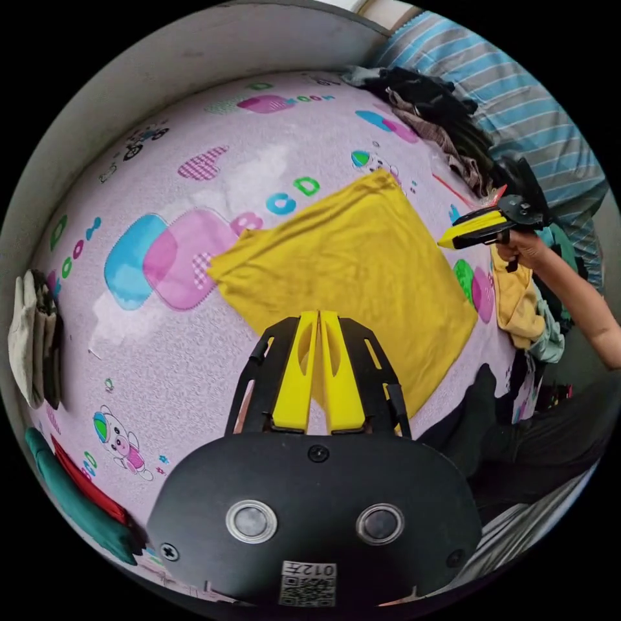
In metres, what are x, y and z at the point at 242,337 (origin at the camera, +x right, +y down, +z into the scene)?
(-0.101, 0.032, 0.254)

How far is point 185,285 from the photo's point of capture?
0.786 ft

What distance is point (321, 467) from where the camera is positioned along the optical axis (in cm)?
4.3

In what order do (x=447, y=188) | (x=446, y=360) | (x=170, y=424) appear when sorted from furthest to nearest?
1. (x=447, y=188)
2. (x=446, y=360)
3. (x=170, y=424)

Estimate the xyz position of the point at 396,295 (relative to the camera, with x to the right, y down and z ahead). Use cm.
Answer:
(14.5, -3.5, 29.1)

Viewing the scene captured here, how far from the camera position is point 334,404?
0.222 feet

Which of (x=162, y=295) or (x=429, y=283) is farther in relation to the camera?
(x=429, y=283)

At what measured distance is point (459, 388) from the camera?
34.5cm

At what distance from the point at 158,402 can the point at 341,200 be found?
18.60 inches

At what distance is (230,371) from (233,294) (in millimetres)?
112

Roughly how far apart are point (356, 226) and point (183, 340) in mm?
338

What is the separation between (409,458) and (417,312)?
0.303m

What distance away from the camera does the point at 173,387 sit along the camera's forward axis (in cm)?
22.1

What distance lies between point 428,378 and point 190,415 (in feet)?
1.352

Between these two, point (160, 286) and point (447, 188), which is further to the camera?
point (447, 188)

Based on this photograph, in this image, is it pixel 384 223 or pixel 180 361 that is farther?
pixel 384 223

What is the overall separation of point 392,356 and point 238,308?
24.8 centimetres

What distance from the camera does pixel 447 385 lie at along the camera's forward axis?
0.333 meters

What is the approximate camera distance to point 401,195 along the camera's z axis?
325mm

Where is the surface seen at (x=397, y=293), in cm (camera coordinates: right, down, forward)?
(14.7, -3.8, 29.2)

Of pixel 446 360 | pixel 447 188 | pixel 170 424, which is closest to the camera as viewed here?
pixel 170 424

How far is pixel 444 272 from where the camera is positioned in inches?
12.93

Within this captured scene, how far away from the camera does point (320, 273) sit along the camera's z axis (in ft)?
0.873
